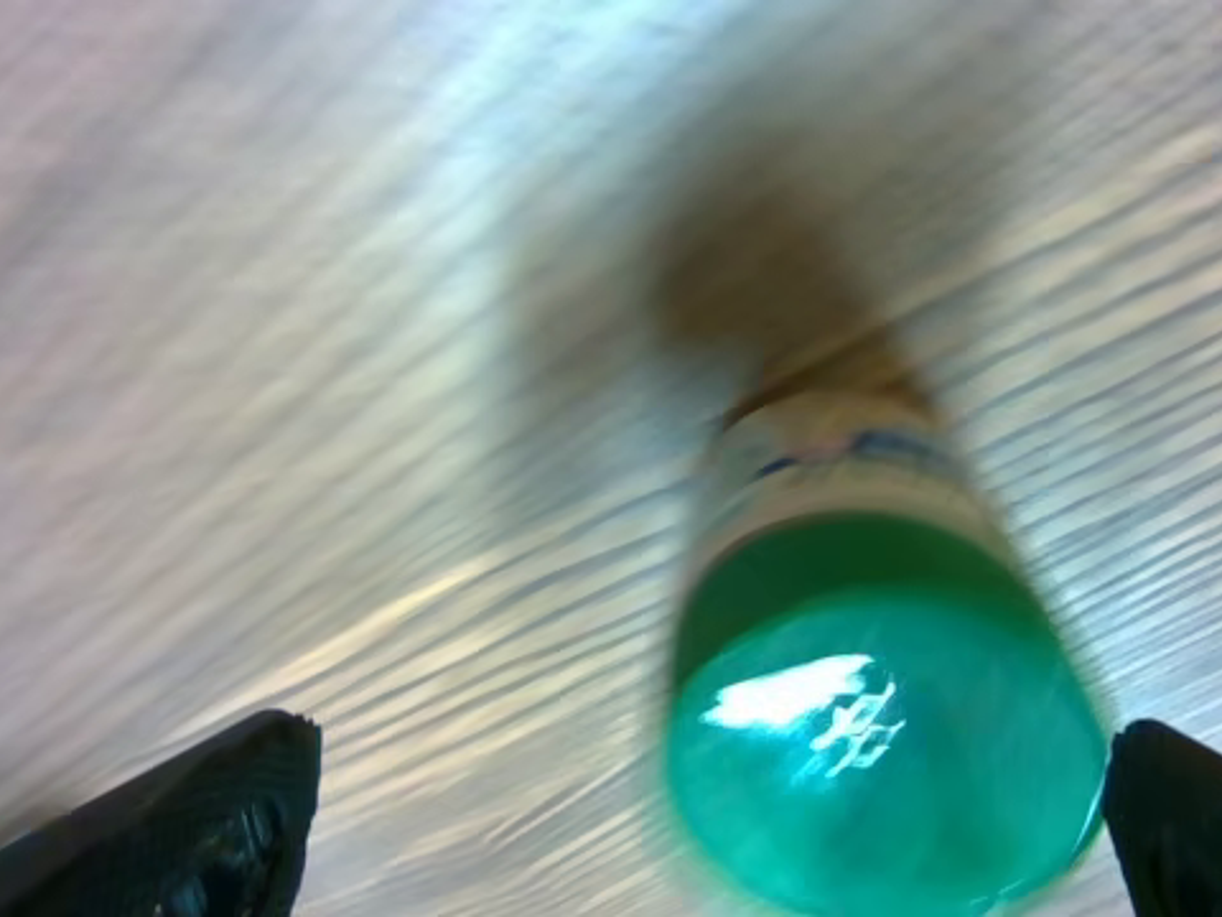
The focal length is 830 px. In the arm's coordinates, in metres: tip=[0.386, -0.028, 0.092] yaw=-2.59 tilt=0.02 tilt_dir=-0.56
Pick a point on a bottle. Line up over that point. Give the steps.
Bottle: pixel (884, 752)
Spot straight below the gripper: (716, 676)
Gap right in the picture ≈ 0.022 m
Gap up in the picture ≈ -0.010 m
Picture right, in the arm's axes = (cos(yaw), sin(yaw)) = (cos(-2.59), sin(-2.59)) = (-0.852, -0.524)
Picture up, in the arm's axes = (-sin(yaw), cos(yaw)) = (0.524, -0.852)
Move = gap right * picture right + gap up * picture up = 0.022 * (-0.852, -0.524) + (-0.010) * (0.524, -0.852) = (-0.024, -0.003) m
New position = tip + move = (0.386, -0.028) + (-0.024, -0.003) = (0.362, -0.031) m
Distance to move = sqrt((-0.024)^2 + (-0.003)^2) = 0.024 m
Lined up before moving (within 0.02 m)? 0.024 >= 0.02, so no
